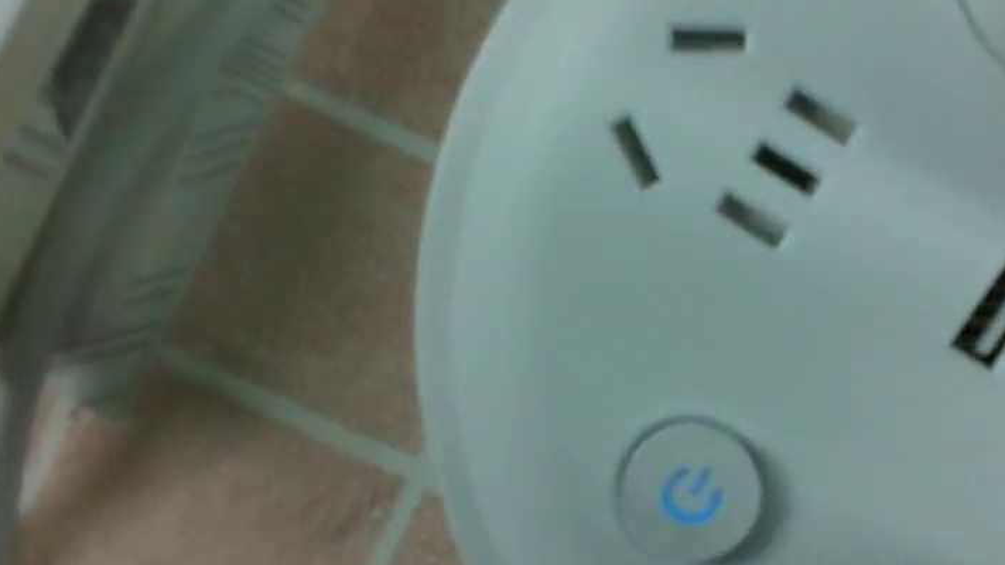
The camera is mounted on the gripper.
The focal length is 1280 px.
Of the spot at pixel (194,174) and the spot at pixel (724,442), the spot at pixel (724,442) is higher.
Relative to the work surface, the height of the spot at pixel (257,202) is 0 inches.
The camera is 7 inches above the work surface.
